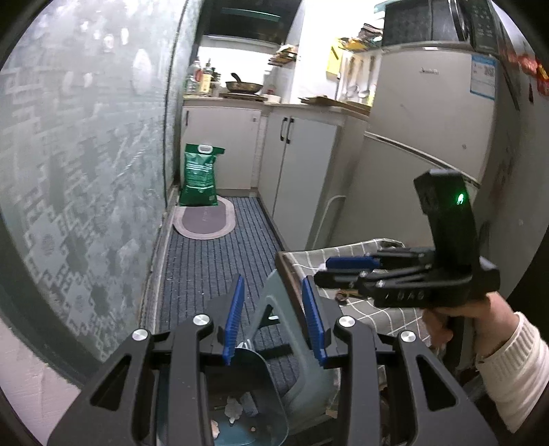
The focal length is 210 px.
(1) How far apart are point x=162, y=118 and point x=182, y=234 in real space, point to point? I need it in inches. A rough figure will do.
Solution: approximately 24 inches
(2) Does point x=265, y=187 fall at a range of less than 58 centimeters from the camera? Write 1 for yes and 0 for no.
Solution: 0
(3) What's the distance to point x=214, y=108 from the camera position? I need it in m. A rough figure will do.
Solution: approximately 1.20 meters
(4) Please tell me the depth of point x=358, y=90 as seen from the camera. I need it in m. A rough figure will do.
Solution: approximately 1.12 meters
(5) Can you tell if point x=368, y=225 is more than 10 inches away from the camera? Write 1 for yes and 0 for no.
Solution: 1
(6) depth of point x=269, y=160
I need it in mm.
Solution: approximately 1318 millimeters
